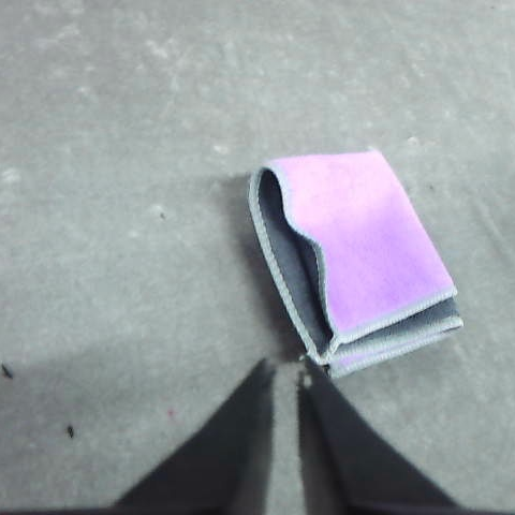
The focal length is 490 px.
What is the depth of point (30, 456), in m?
0.206
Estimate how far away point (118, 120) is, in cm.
30.8
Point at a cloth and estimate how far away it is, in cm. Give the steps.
Location: (364, 283)
Opposite edges: (309, 156), (395, 355)
Size in the image = √((395 − 309)² + (355 − 156)²) = 217 px
Physical size ≈ 13.2 cm
Distance = focal length × physical size ÷ size in the image = 490 × 13.2 ÷ 217 = 29.8 cm
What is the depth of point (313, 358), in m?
0.271
